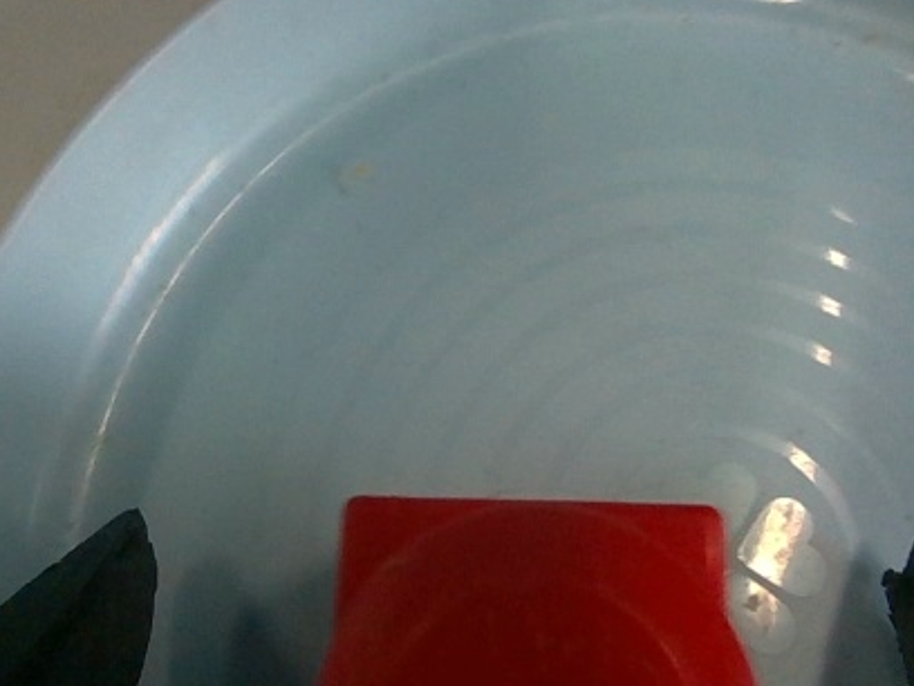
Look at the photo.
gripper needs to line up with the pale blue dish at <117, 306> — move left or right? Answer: left
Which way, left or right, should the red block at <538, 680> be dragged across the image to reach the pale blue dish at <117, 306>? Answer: left
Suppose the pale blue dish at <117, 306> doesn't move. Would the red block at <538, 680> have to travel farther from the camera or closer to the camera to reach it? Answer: farther
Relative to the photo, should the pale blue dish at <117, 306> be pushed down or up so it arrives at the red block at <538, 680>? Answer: down
